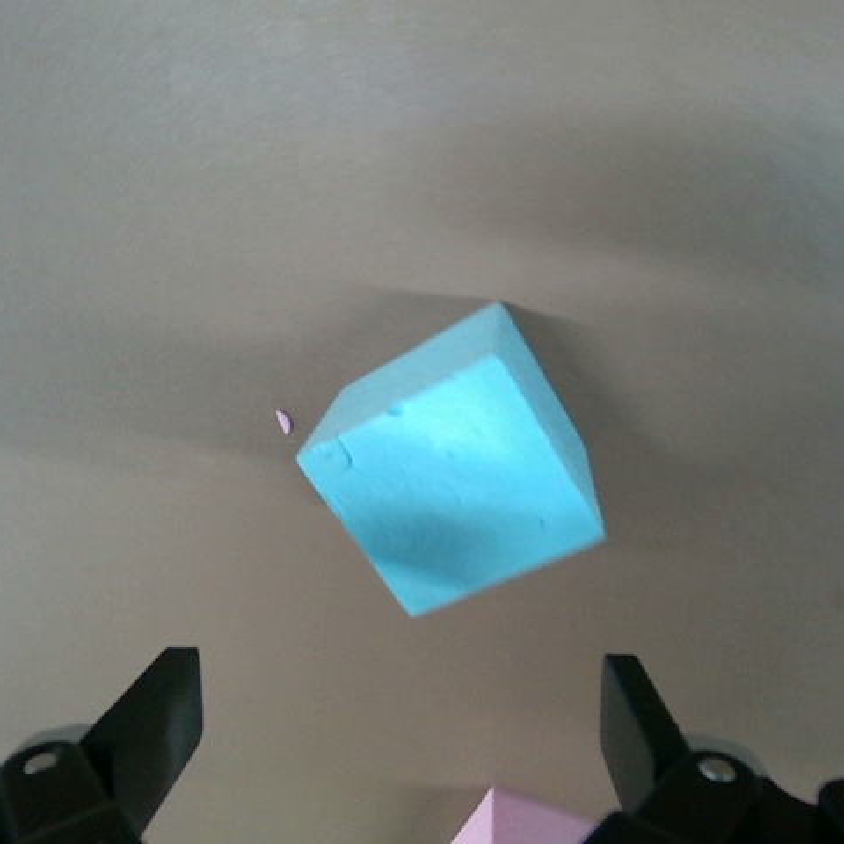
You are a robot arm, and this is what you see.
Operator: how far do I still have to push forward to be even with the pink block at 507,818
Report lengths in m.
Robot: 0.123 m
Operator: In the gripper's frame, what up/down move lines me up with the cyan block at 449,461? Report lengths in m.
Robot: up 0.053 m
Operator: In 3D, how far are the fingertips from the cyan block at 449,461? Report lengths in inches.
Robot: 2.2 in
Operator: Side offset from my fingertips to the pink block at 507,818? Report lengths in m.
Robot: right 0.037 m
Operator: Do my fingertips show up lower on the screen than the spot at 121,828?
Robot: no
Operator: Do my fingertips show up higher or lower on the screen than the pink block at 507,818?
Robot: higher
